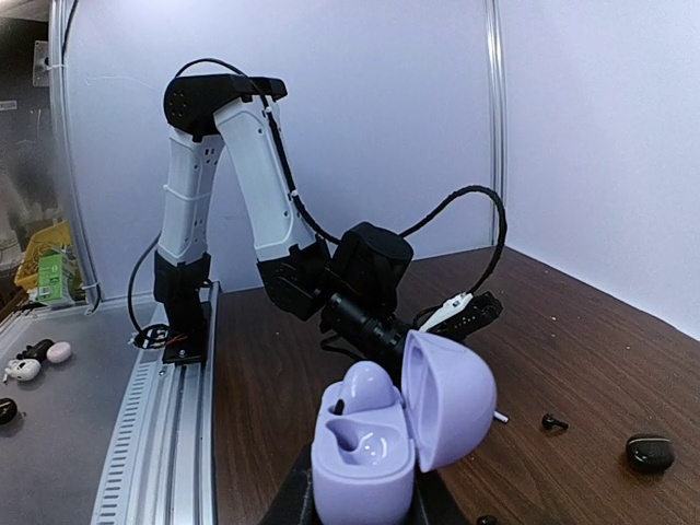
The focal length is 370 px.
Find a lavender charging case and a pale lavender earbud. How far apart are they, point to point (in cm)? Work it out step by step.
Lavender charging case: pixel (365, 448), depth ~ 7.1 cm
Pale lavender earbud: pixel (368, 387), depth ~ 8.4 cm
Gap across the image ~ 0.9 cm
Depth gap = 8.4 - 7.1 = 1.3 cm
Distance = sqrt(gap across the image**2 + depth gap**2) = sqrt(0.9**2 + 1.3**2) = 1.6 cm
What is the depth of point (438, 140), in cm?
83.8
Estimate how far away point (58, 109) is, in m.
0.54
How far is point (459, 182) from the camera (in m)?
0.89
